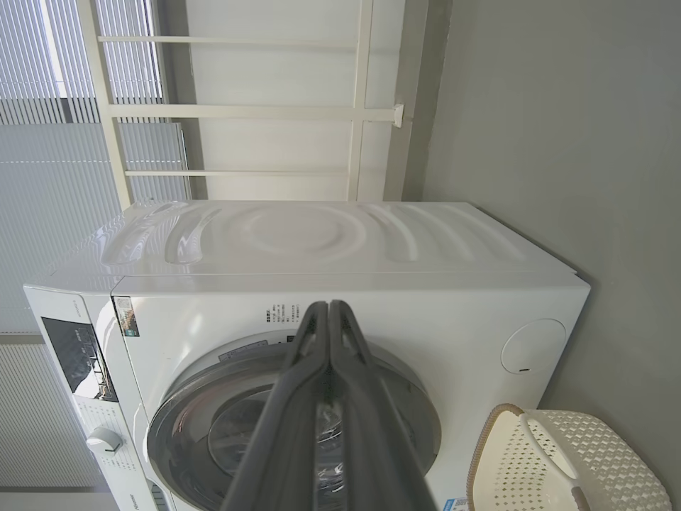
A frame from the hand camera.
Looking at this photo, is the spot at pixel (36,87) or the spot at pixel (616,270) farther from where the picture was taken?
spot at pixel (36,87)

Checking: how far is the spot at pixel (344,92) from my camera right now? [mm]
1103

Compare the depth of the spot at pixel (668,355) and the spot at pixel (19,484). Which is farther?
spot at pixel (19,484)

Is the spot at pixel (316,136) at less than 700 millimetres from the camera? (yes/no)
No

